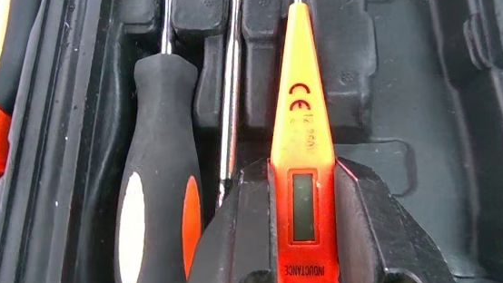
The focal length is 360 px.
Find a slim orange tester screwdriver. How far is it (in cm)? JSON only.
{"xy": [296, 97], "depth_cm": 9.6}
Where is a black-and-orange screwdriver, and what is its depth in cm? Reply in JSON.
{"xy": [156, 205], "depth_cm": 9.7}
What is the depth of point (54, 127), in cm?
10.0
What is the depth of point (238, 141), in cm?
11.3
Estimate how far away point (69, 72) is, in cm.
10.4
